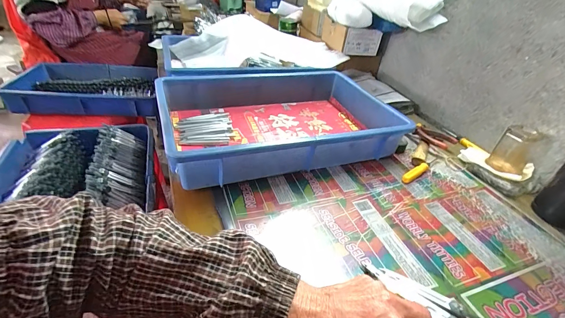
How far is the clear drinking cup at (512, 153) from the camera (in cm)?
52.9
